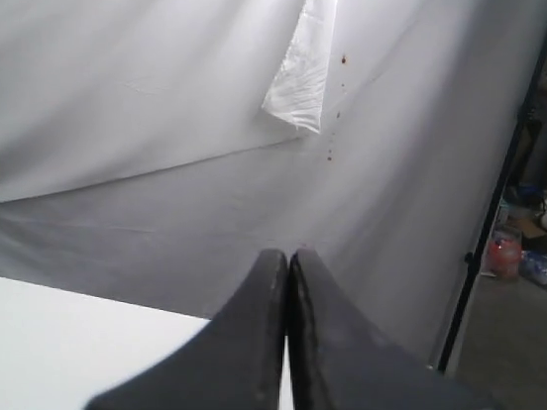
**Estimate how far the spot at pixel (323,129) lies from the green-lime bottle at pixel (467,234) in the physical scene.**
green-lime bottle not found

**For this image, determine the depth of the spot at pixel (165,209).**
136 cm

**Estimate the distance between the camera and the creased pale cloth backdrop at pixel (145,104).**
124 cm

